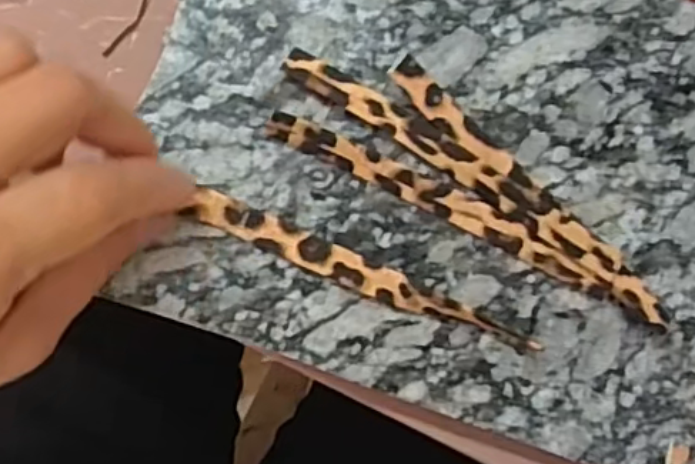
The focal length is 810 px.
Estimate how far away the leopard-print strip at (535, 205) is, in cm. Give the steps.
Endpoints: (389, 72), (661, 328)
True size ≈ 12.8 cm
Size in pixels = √((661 − 389)² + (328 − 72)²) = 374 px
Distance = focal length × true size / size in pixels = 810 × 12.8 / 374 = 27.7 cm
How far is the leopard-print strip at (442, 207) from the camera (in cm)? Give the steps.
Endpoints: (270, 116), (660, 310)
True size ≈ 14.8 cm
Size in pixels = √((660 − 270)² + (310 − 116)²) = 436 px
Distance = focal length × true size / size in pixels = 810 × 14.8 / 436 = 27.5 cm
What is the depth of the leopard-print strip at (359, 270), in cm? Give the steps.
Endpoints: (194, 200), (533, 349)
True size ≈ 12.5 cm
Size in pixels = √((533 − 194)² + (349 − 200)²) = 370 px
Distance = focal length × true size / size in pixels = 810 × 12.5 / 370 = 27.4 cm
